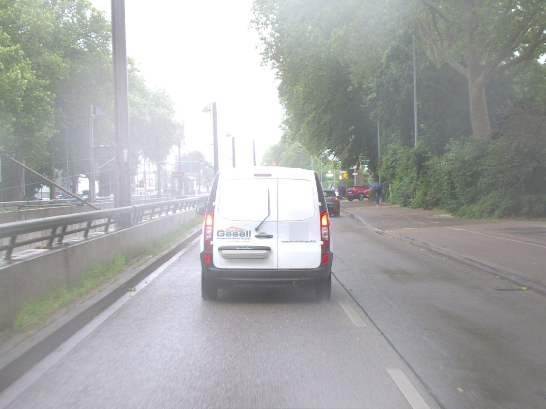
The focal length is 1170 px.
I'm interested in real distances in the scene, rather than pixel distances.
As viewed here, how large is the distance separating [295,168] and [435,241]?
15.3 m

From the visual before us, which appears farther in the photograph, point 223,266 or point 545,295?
point 545,295

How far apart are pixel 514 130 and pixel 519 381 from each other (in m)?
36.3

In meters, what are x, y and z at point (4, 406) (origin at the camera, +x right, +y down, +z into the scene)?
(-1.90, 1.42, 8.29)

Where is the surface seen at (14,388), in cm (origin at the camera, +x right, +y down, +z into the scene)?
(-195, 138, 882)

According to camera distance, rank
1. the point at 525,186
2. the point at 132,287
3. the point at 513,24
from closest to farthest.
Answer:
the point at 132,287 < the point at 525,186 < the point at 513,24

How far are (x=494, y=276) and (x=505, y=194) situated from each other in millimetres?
25606

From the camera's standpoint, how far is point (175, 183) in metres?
14.6

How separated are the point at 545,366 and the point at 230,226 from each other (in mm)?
5421

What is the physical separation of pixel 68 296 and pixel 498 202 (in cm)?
3336

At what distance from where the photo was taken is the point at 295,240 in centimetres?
1461

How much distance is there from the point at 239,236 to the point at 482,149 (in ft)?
119

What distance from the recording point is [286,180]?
14.7 metres

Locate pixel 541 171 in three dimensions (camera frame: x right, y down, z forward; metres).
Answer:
(9.62, -1.18, 41.92)

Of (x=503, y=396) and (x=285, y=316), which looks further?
(x=285, y=316)

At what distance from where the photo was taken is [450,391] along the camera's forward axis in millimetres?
8927

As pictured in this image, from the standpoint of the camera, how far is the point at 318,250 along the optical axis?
14.6 meters

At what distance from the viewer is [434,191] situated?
62641 millimetres

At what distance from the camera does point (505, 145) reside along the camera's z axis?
4630cm

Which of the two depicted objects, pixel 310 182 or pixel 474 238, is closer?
pixel 310 182

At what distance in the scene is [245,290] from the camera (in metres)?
15.2

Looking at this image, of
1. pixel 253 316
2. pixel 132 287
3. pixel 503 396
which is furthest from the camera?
pixel 132 287

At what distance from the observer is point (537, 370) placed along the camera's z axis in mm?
9988
